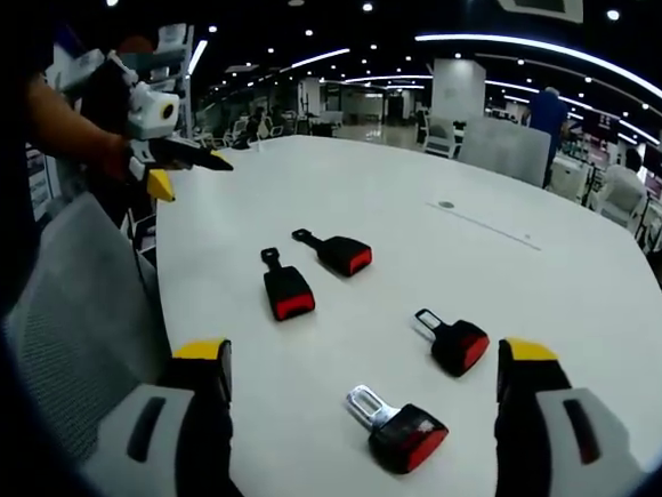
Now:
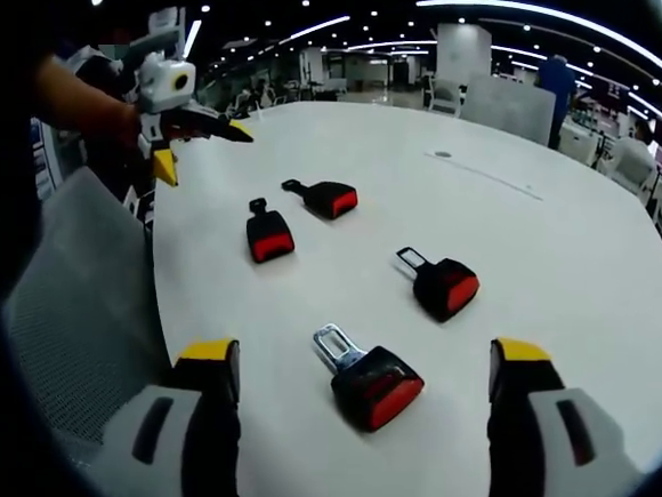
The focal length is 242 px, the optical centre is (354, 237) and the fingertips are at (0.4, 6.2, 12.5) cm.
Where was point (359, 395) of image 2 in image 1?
[396, 447]
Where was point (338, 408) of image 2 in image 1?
[374, 458]
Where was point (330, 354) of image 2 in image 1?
[364, 413]
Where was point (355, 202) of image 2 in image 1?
[370, 260]
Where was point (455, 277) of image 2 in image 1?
[470, 338]
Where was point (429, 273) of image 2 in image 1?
[446, 335]
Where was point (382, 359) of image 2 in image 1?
[414, 414]
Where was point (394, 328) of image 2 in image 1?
[416, 385]
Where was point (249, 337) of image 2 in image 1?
[281, 396]
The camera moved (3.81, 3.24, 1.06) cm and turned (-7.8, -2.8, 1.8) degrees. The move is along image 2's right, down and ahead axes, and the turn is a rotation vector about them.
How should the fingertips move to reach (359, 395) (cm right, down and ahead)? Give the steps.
In image 1: (396, 447)
Lens distortion: too large to triangulate
Depth ≈ 12.2 cm
Right of the camera ≈ 0.3 cm
Down from the camera ≈ 9.5 cm
From the fingertips = (right, down, depth) − fingertips = (0.3, 9.5, 12.2) − (0.4, 6.2, 12.5) = (-0.1, 3.3, -0.3) cm
Between the fingers? no
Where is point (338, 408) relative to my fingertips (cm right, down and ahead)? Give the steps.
In image 1: (374, 458)
Lens distortion: too large to triangulate
Depth ≈ 13.8 cm
Right of the camera ≈ -1.1 cm
Down from the camera ≈ 12.0 cm
From the fingertips = (right, down, depth) − fingertips = (-1.1, 12.0, 13.8) − (0.4, 6.2, 12.5) = (-1.5, 5.8, 1.3) cm
Between the fingers? no
